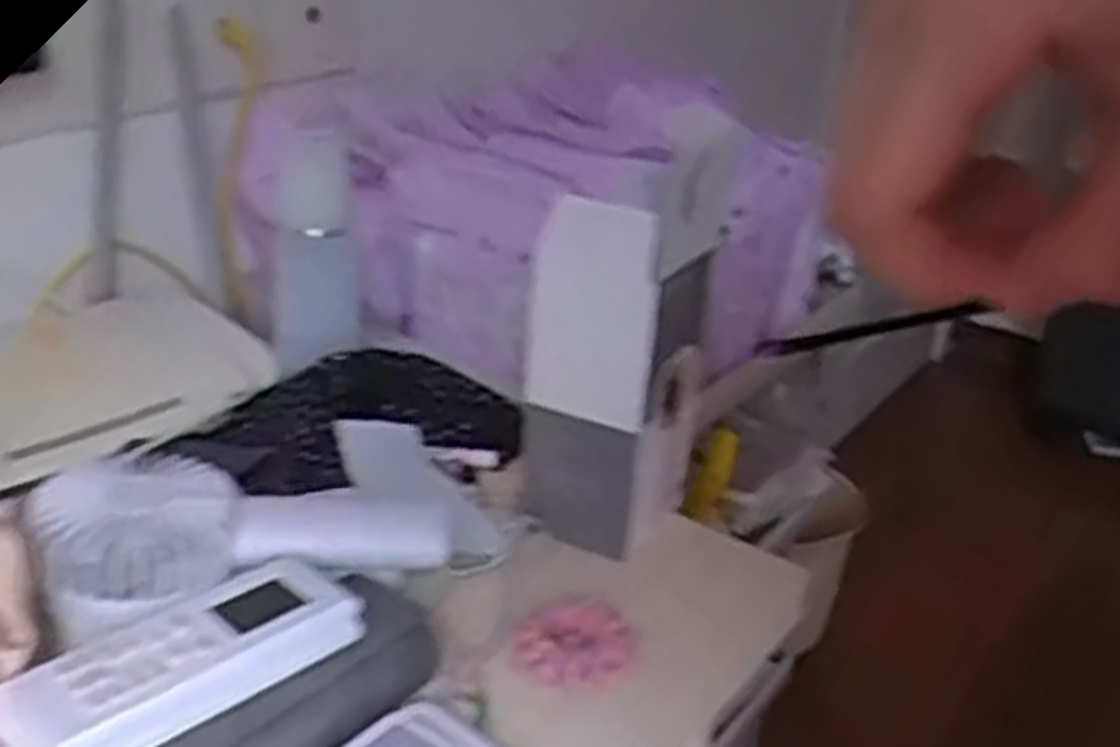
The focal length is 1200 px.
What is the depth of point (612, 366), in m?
0.56
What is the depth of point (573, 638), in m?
0.52
